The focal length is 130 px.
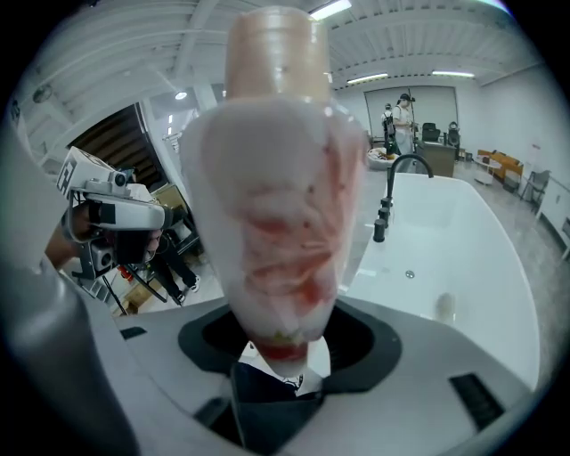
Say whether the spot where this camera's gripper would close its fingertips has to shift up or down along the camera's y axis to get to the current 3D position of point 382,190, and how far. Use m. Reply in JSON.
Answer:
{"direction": "up", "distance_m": 0.696}

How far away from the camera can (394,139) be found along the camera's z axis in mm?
1908

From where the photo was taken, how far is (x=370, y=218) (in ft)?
4.85

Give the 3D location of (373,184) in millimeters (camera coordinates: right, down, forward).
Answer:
(1594, -816, 2205)

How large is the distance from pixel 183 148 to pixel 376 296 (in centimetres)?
98.7

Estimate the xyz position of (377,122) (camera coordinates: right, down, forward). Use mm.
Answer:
(3566, -4258, 3970)

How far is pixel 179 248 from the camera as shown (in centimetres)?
152.1

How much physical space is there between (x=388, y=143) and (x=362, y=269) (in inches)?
125.53

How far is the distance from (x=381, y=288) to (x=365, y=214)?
1106 mm

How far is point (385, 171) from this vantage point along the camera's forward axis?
263.0 cm

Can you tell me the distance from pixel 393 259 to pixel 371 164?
307.4 centimetres

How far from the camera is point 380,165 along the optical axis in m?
2.68

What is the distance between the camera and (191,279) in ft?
4.22

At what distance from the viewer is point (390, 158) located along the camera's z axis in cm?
257.9

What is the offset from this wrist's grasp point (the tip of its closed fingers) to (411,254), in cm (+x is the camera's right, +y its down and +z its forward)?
(94.2, 14.4, 69.9)

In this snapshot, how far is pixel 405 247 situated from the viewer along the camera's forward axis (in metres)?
0.87

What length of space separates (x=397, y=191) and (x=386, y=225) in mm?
767

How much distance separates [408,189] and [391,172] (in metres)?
0.65

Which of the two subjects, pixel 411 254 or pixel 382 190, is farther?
pixel 382 190

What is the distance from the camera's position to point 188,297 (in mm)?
1239

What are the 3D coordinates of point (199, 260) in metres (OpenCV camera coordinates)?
(-1.346, 0.490, 1.808)
